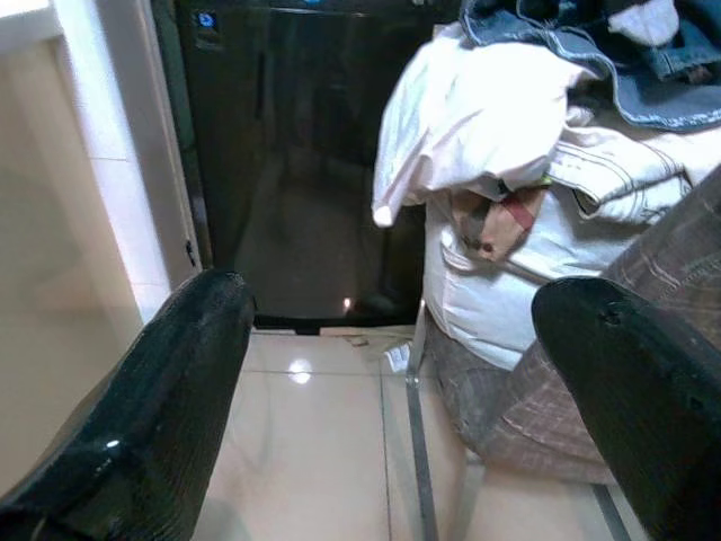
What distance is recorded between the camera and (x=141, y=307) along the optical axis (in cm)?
92.2

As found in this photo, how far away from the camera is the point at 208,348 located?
0.07m

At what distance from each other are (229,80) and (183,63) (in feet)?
0.27

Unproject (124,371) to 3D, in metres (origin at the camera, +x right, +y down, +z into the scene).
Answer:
(-0.032, 0.014, 0.062)

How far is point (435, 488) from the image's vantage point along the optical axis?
849 mm

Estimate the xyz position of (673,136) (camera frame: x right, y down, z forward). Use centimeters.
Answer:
(26.6, -11.0, 38.7)

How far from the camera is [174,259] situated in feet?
2.97

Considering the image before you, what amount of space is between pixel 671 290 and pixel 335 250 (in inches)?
30.10

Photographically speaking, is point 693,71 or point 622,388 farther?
point 693,71

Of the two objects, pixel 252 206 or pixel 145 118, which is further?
pixel 252 206

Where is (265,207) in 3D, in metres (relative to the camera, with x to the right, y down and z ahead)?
(-0.199, -0.123, 0.958)

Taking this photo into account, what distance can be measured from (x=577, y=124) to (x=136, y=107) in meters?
0.65

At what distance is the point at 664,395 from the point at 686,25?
459 millimetres

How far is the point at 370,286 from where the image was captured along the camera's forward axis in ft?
3.57

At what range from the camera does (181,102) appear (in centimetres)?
83.0

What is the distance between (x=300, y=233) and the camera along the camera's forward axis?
994 mm

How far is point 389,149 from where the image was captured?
55.0cm

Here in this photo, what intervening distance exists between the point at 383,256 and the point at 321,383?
31.4 centimetres

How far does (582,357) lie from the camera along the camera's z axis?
0.280 ft

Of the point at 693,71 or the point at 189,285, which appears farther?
the point at 693,71

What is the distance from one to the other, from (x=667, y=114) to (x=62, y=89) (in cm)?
75.2

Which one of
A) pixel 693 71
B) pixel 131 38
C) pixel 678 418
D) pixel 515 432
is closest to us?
pixel 678 418

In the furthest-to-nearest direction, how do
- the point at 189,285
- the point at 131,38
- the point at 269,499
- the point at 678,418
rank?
the point at 269,499 → the point at 131,38 → the point at 189,285 → the point at 678,418
